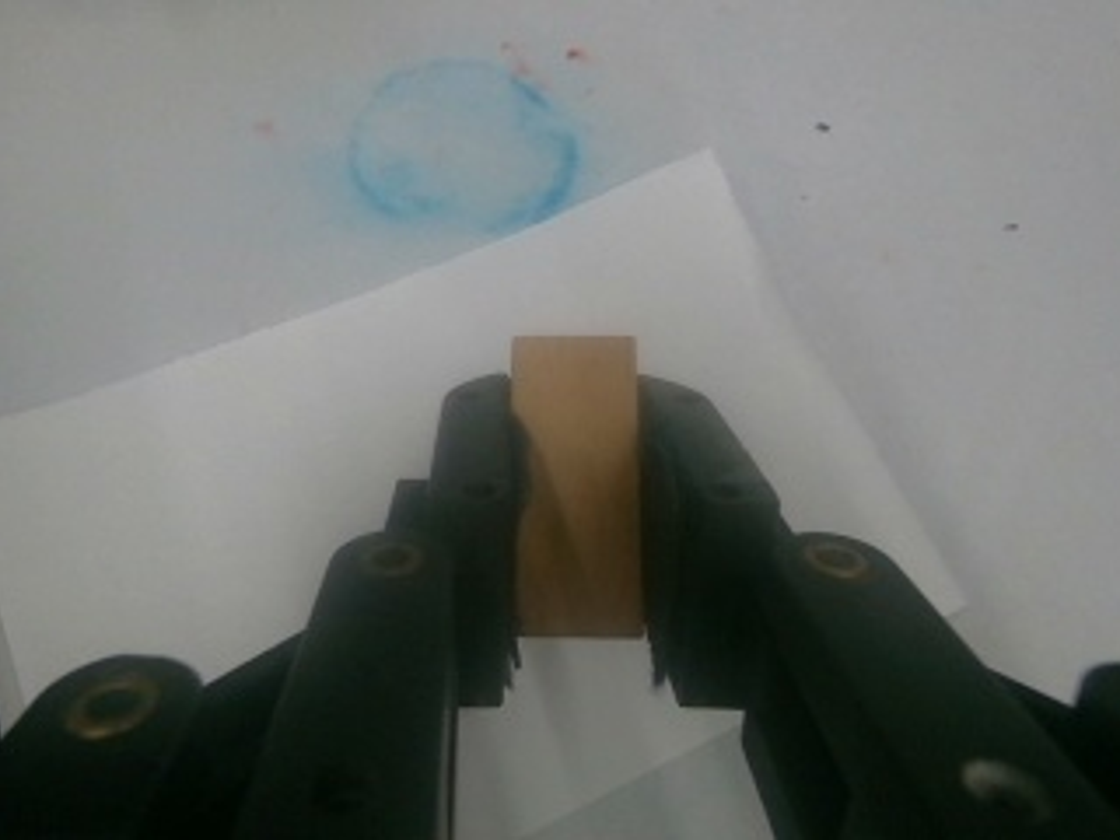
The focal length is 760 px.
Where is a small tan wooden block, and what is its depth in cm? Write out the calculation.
Pixel: (575, 393)
Opposite edges: (572, 336), (582, 636)
Apparent span = sqrt((582 - 572)**2 + (636 - 336)**2) = 300 px
True span ~ 3.9 cm
Distance = focal length * true span / apparent span = 760 * 3.9 / 300 = 9.9 cm
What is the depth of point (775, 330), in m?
0.149
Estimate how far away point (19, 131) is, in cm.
15.8
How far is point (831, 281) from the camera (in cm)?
15.5
